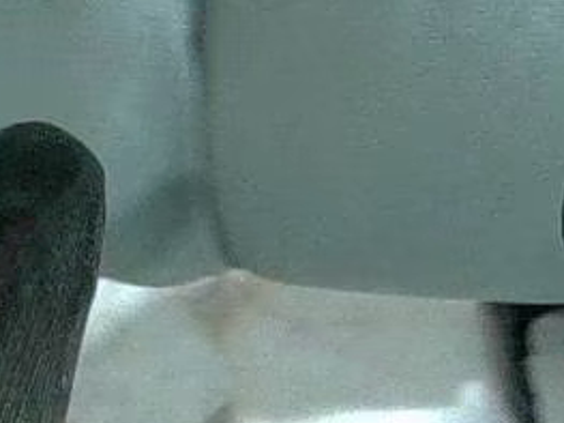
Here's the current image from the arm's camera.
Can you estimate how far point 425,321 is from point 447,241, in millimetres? Approximately 444 mm
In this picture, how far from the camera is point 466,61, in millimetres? Approximately 216 mm
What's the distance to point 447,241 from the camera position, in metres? Approximately 0.238 m
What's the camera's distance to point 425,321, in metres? Approximately 0.671 m
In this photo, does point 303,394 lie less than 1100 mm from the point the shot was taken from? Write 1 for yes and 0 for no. 1
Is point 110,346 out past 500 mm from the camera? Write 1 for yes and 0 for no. 1
